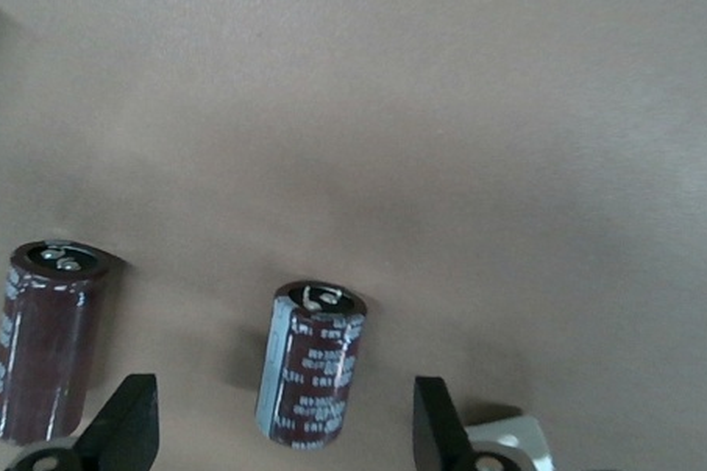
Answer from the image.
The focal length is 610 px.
Edge to edge, the capacitor spans 28mm.
In real life, the capacitor is about 54mm long.
The estimated depth of the capacitor from the camera is 187mm.
